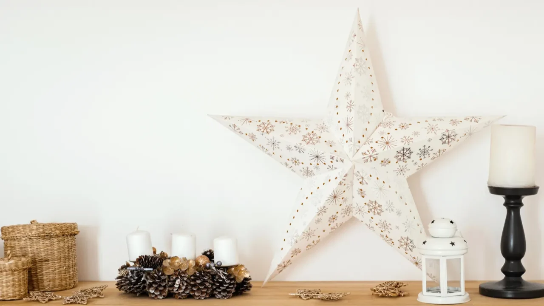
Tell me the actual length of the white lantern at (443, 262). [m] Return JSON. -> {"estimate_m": 0.14}
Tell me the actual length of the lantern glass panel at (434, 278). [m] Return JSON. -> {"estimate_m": 0.06}
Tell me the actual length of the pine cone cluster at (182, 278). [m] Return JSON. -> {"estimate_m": 0.22}
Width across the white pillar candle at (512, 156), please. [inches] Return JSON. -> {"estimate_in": 3}
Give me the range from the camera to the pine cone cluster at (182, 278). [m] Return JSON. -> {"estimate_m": 1.32}
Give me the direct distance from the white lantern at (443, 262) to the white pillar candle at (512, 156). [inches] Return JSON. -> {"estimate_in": 9}
